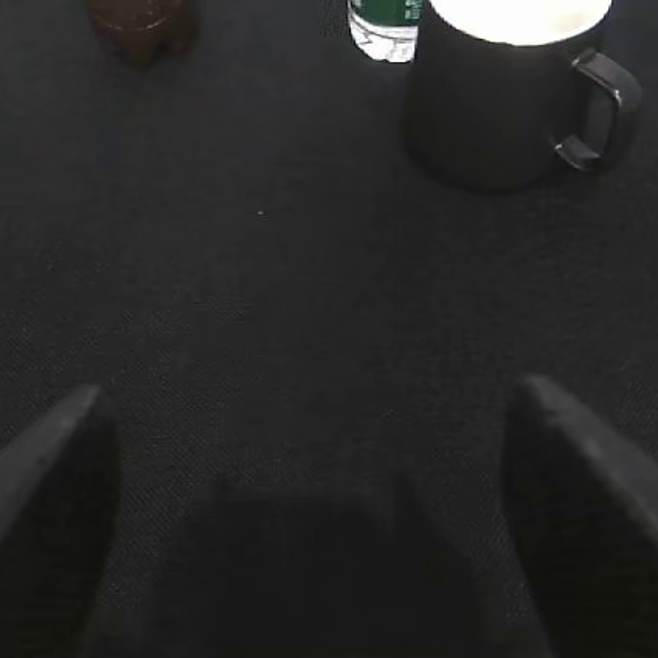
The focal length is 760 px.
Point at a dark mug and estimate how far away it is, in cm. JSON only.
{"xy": [509, 70], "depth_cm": 29.5}
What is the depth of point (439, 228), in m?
0.324
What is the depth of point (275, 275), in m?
0.315
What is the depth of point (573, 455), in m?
0.094
